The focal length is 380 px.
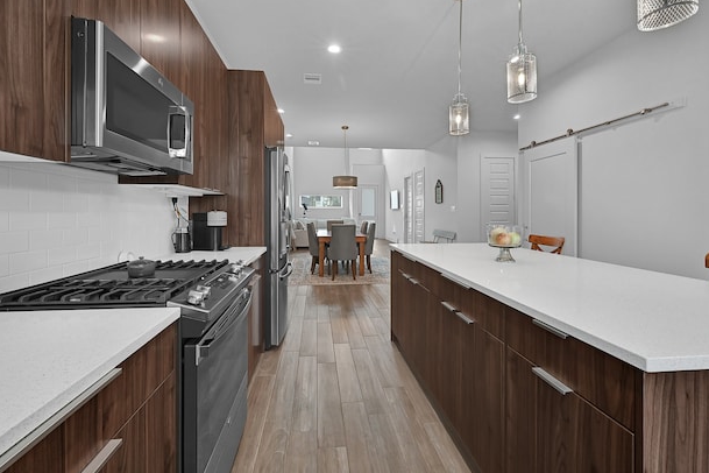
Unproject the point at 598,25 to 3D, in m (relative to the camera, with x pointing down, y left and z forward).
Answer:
(-1.83, -2.12, 3.35)

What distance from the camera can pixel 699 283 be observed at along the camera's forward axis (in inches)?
59.9

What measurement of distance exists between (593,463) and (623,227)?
3442 millimetres

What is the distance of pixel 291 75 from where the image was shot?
439 cm

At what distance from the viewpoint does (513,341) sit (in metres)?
1.28

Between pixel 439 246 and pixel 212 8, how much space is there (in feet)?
8.30

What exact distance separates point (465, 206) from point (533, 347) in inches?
260

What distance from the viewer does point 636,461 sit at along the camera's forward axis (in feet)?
2.56

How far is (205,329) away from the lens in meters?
1.28

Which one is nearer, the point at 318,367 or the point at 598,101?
the point at 318,367

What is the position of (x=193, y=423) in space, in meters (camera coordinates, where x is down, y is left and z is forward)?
(0.61, 0.52, 1.25)

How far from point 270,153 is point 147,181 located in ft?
4.48

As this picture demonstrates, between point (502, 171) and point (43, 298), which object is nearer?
point (43, 298)

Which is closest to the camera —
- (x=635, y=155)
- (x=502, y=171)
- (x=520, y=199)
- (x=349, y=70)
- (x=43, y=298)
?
(x=43, y=298)

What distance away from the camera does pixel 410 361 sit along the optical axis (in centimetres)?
279

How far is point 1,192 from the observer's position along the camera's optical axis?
126 centimetres

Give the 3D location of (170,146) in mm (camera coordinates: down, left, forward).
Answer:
(-397, 809, 1677)

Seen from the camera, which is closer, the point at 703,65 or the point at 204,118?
the point at 204,118

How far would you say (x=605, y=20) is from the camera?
3.27 meters

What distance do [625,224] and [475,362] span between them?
116 inches

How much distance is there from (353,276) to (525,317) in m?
5.32

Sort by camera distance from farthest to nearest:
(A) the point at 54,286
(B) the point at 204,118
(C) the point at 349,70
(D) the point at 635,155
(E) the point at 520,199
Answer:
(E) the point at 520,199, (C) the point at 349,70, (D) the point at 635,155, (B) the point at 204,118, (A) the point at 54,286

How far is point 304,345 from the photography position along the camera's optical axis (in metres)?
3.35
